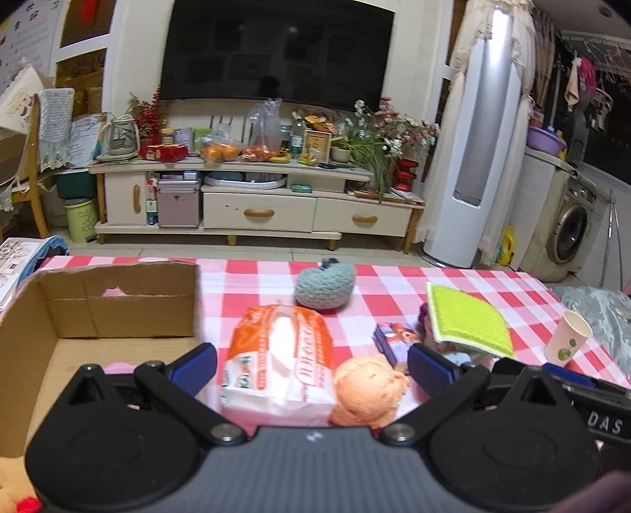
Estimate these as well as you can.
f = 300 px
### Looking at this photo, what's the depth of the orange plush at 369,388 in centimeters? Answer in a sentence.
It's 22.9 centimeters away.

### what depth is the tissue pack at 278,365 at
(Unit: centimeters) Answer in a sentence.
I'd estimate 22.4 centimeters.

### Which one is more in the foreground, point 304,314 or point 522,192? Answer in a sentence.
I'd say point 304,314.

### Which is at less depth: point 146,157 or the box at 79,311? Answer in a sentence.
That would be the box at 79,311.

